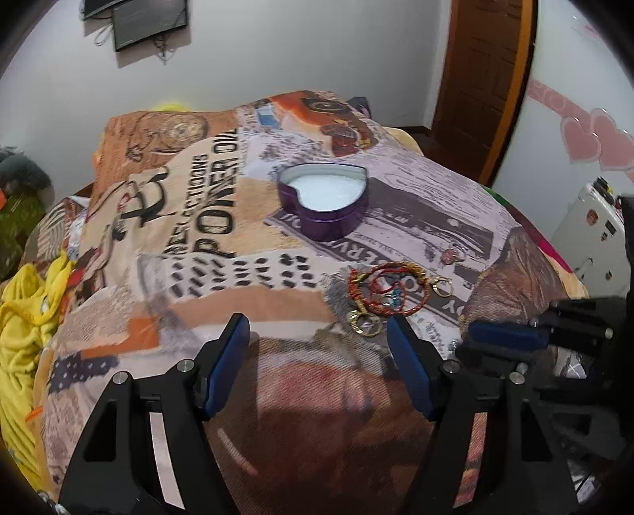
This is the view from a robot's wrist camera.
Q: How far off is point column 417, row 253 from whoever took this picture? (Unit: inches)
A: 8.3
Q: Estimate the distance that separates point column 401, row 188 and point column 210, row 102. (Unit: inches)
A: 51.5
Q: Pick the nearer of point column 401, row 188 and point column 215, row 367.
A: point column 215, row 367
